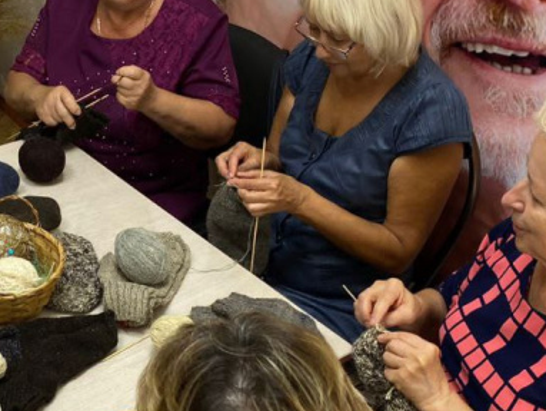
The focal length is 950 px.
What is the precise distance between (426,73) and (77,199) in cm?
76

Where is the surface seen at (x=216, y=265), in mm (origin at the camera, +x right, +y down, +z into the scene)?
(-111, 117, 1872)

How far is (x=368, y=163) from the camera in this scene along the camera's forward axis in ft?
6.67

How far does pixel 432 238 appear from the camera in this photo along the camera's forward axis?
7.81ft

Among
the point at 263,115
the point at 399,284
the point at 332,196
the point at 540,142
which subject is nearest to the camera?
the point at 540,142

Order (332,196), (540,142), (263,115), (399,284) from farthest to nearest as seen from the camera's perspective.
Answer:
(263,115)
(332,196)
(399,284)
(540,142)

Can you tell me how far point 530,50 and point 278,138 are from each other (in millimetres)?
571

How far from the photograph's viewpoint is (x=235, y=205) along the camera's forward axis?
82.0 inches

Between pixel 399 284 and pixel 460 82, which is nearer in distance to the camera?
pixel 399 284

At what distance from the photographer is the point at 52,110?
2189 mm

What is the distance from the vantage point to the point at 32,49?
2543mm

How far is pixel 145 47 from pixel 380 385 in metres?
1.17

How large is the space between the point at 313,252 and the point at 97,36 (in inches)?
31.9

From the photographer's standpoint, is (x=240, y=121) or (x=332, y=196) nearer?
(x=332, y=196)

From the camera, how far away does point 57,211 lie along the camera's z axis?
1.92m

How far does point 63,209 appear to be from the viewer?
2001 millimetres

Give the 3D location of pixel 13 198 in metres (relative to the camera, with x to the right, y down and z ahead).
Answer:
(-0.51, -0.02, 1.85)

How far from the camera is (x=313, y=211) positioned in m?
2.00

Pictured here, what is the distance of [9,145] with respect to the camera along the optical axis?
225 centimetres

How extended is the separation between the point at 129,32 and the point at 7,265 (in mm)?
998

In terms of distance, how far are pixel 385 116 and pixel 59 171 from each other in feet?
2.31

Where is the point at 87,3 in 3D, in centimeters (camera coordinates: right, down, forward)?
(-48, -52, 247)

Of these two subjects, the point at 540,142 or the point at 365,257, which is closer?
the point at 540,142
